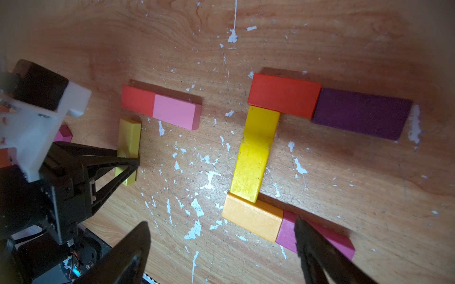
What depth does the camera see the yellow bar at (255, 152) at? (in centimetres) ~16.0 centimetres.
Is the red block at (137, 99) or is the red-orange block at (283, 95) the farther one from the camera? The red block.
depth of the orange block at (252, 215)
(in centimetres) ~16.7 centimetres.
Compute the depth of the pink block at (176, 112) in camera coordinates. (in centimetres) ~19.1 centimetres.
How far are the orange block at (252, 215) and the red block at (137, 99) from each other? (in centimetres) ~19.5 centimetres.
